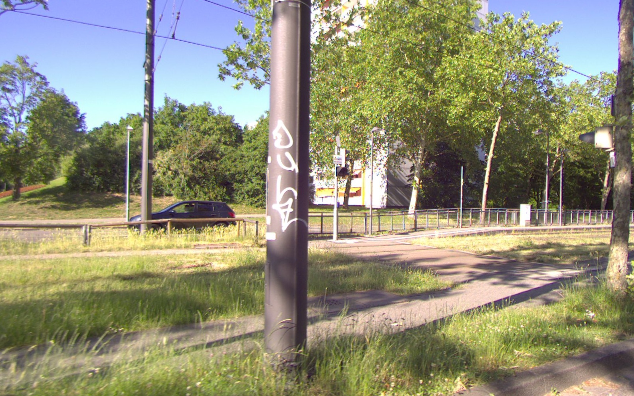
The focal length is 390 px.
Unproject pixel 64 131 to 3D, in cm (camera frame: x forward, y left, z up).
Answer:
(3454, 2132, 539)

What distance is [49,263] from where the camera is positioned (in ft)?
26.9

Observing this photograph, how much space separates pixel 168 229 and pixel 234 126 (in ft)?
115

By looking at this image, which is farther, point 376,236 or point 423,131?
point 423,131

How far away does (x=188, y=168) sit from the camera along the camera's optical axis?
121 feet

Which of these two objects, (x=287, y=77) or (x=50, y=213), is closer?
(x=287, y=77)

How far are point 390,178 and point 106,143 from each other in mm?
37476

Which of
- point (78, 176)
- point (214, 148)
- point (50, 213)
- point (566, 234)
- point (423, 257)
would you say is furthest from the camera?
point (214, 148)

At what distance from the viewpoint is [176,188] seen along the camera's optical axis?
120 ft

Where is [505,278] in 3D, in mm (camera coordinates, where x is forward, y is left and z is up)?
(7054, -3458, -1419)

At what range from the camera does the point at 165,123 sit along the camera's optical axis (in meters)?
41.9

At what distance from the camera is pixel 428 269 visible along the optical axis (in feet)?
24.4

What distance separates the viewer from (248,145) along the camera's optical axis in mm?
41224

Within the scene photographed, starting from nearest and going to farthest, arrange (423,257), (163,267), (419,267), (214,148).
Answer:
(419,267) → (163,267) → (423,257) → (214,148)

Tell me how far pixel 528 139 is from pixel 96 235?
137 feet

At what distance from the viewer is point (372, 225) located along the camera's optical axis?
17708 mm

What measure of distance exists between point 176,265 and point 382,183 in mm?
52022

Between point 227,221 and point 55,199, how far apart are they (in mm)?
24646

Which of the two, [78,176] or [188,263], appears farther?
[78,176]

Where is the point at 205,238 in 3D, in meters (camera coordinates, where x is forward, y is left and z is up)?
(14.11, 3.90, -1.36)

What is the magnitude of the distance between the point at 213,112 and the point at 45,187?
18.2 metres

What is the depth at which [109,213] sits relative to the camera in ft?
105

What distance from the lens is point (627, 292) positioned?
5.16m
